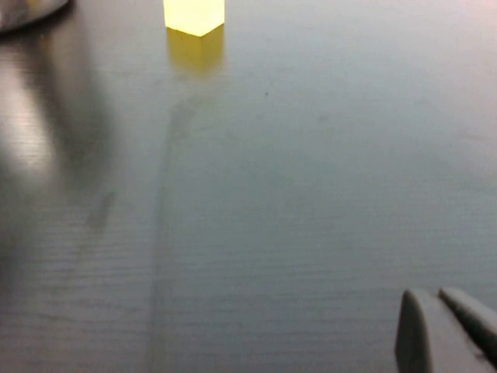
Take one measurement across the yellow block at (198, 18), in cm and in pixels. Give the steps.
True size: about 6.1 cm
Opposite edges: (165, 18), (224, 18)
Apparent size = 224 - 165 = 59 px
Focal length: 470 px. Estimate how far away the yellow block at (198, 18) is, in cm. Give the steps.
Depth = focal length * true size / apparent size = 470 * 6.1 / 59 = 48.6 cm
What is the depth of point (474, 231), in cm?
31.9
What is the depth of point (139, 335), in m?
0.233
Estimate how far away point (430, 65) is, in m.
0.477
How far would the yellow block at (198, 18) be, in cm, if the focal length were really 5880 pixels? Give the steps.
Depth = focal length * true size / apparent size = 5880 * 6.1 / 59 = 607.9 cm
